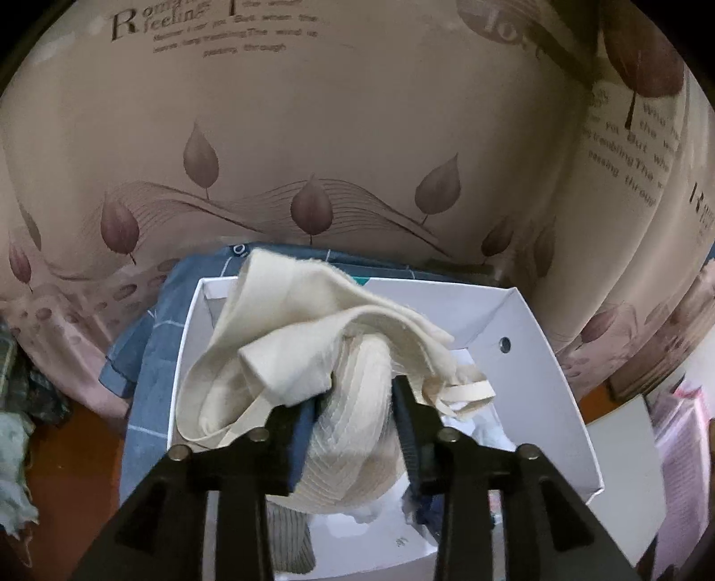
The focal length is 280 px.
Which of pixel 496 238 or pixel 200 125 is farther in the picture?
pixel 496 238

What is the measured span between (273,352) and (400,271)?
0.31 m

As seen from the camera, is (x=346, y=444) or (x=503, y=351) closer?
(x=346, y=444)

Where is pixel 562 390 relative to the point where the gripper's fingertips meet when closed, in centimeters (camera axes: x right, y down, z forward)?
(18.2, 3.8, 4.7)

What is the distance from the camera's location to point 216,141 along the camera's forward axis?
0.24 meters

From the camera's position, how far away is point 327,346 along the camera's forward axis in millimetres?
98

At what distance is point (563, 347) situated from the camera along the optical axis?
24.5 cm

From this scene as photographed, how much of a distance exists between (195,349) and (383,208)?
0.870ft

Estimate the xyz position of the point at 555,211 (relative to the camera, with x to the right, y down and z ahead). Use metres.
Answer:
(0.224, -0.106, 0.228)

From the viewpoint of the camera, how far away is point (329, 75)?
18.7 centimetres

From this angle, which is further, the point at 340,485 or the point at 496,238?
the point at 496,238

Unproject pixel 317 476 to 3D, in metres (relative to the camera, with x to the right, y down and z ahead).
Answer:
(-0.015, 0.070, 0.097)

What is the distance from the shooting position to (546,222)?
253 mm

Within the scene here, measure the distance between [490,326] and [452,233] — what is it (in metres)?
0.14

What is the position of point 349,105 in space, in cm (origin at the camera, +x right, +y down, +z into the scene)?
(-0.4, -19.7, 21.4)

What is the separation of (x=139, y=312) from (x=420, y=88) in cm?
51.3

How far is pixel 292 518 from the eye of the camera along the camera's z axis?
16.7 centimetres

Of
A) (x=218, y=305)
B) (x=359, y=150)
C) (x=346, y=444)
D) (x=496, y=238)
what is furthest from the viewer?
(x=496, y=238)

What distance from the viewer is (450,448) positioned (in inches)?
2.74

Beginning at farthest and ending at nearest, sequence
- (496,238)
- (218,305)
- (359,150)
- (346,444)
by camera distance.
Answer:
(496,238)
(359,150)
(218,305)
(346,444)

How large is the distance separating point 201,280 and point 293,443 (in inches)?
5.86

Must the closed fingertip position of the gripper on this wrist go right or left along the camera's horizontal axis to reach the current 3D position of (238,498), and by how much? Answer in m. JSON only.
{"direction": "left", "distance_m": 0.028}

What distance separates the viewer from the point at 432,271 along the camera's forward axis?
0.41 metres

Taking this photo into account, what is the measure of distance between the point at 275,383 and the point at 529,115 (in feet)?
1.04

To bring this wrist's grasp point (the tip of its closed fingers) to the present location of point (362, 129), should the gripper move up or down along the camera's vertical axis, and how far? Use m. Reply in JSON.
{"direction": "up", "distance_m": 0.216}

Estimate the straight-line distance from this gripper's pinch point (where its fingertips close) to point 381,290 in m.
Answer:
0.10

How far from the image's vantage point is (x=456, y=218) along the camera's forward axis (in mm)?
324
